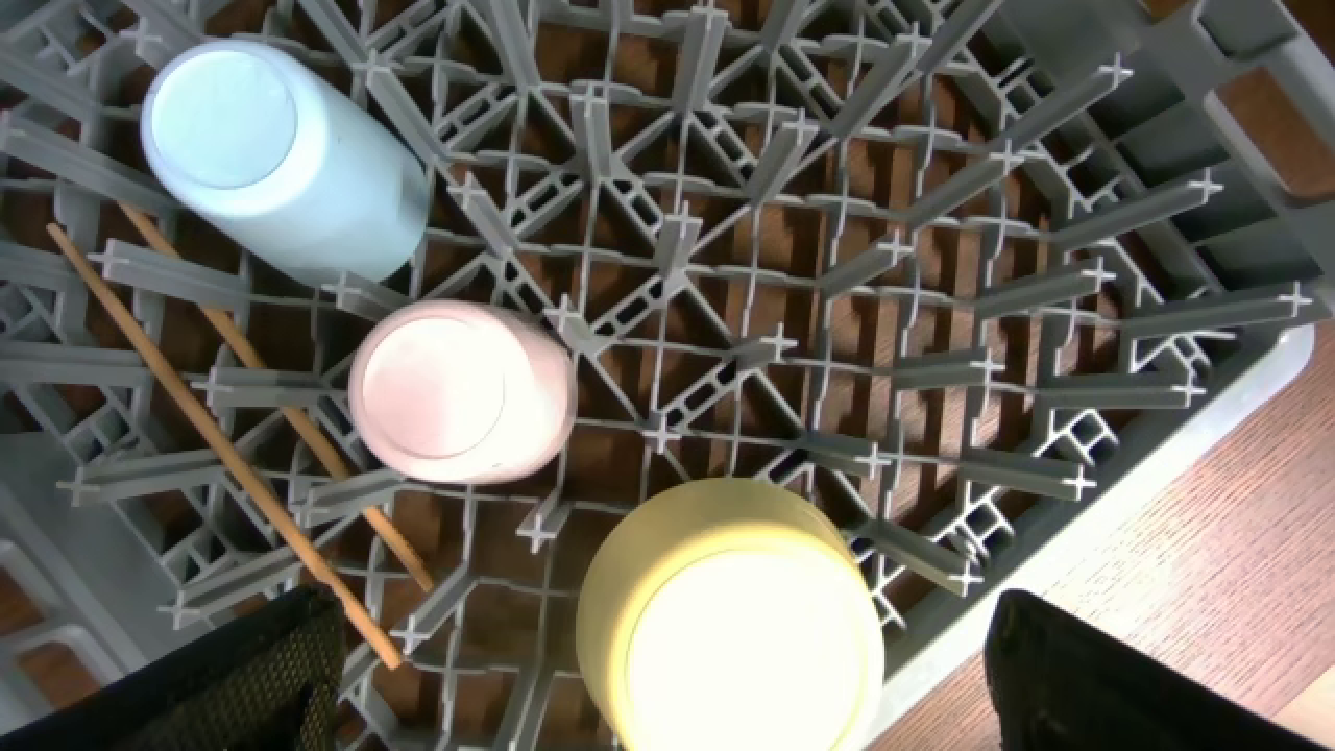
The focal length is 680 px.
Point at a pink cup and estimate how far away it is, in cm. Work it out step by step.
Pixel: (462, 384)
Edge pixels: (462, 303), (462, 482)
Size in the image = 482 − 303 = 179 px
Real size ≈ 5.6 cm
Depth = focal length × real size ÷ size in the image = 680 × 5.6 ÷ 179 = 21.3 cm
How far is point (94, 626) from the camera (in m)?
0.25
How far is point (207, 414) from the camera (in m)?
0.29
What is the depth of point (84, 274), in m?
0.29
